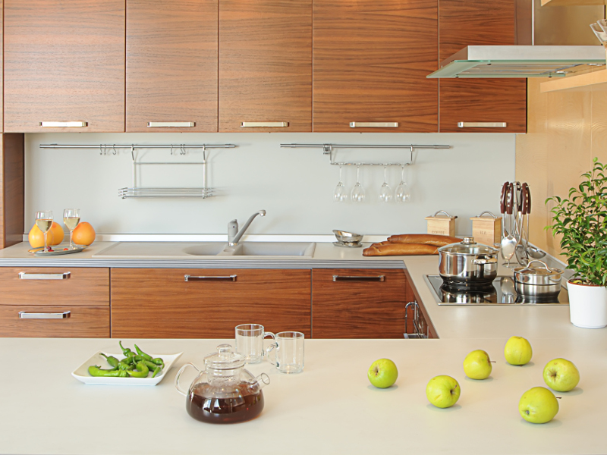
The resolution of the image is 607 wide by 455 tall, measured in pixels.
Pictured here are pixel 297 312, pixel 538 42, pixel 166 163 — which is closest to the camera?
pixel 538 42

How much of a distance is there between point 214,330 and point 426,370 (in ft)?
6.49

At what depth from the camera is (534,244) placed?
3.56m

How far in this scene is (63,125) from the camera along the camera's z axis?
360 centimetres

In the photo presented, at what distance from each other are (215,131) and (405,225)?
1282 millimetres

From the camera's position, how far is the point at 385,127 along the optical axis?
11.7 ft

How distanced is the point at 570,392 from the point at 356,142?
2.69 meters

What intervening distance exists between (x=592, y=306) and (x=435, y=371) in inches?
26.8

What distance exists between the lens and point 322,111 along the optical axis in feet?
11.7

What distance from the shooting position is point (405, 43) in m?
3.54

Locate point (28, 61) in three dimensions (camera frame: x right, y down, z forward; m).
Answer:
(-1.47, -0.89, 3.58)

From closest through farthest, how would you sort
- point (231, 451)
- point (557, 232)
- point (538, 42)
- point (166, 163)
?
point (231, 451), point (557, 232), point (538, 42), point (166, 163)

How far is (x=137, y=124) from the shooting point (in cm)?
360

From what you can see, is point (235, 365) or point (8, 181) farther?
point (8, 181)

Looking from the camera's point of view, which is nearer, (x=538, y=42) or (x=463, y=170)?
(x=538, y=42)

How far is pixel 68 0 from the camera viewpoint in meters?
3.56

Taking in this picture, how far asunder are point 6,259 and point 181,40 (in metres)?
1.46

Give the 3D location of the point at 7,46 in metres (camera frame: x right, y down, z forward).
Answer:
(-1.58, -0.96, 3.58)

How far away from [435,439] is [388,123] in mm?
2554

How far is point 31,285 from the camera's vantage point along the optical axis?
11.3ft

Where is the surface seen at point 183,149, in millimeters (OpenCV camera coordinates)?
(-720, -466, 3990)

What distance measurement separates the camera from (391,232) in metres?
4.02

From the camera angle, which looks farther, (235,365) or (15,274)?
(15,274)
